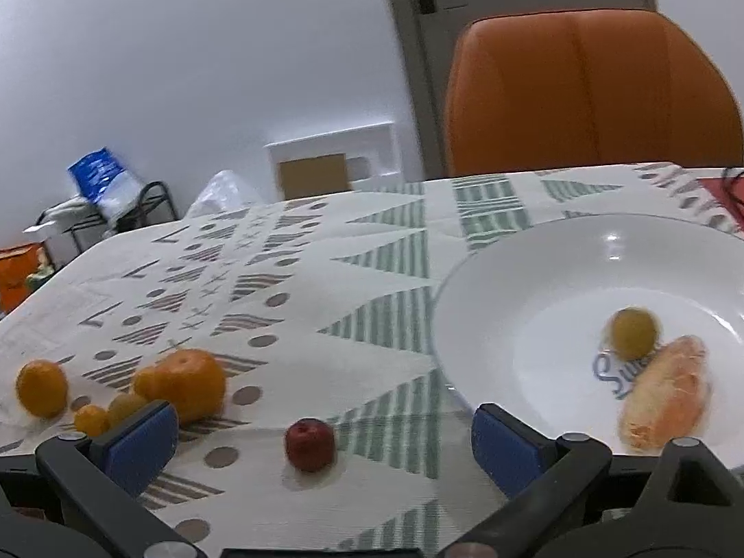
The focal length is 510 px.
Of the small red fruit at (308,440) and the small yellow fruit at (42,382), the more compact one in real life is the small red fruit.
The side of the image the small yellow fruit at (42,382) must move toward to reach the yellow-green fruit at (633,332) is the right.
Horizontally in the image, the white plate at (522,313) is, relative to the small yellow fruit at (42,382), to the right.
Vertical direction of the yellow-green fruit at (633,332) from the small red fruit at (308,440) in the frame: up
With respect to the small yellow fruit at (42,382), the small red fruit at (308,440) is positioned to the right in the frame.
